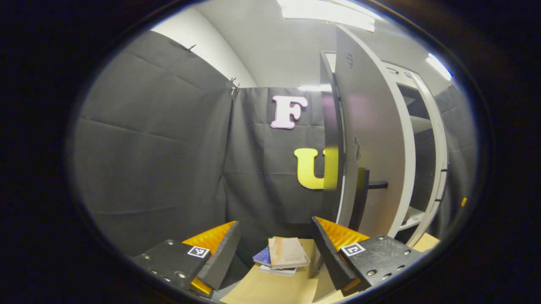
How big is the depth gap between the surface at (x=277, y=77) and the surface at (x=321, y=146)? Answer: 1.512 m
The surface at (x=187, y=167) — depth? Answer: 0.654 m
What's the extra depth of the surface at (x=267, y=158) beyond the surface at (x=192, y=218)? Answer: 0.316 m
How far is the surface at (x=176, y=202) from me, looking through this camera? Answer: 0.547 m
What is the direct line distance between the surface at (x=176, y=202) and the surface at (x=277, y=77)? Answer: 2.916 m
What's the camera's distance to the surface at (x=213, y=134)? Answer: 0.867 m
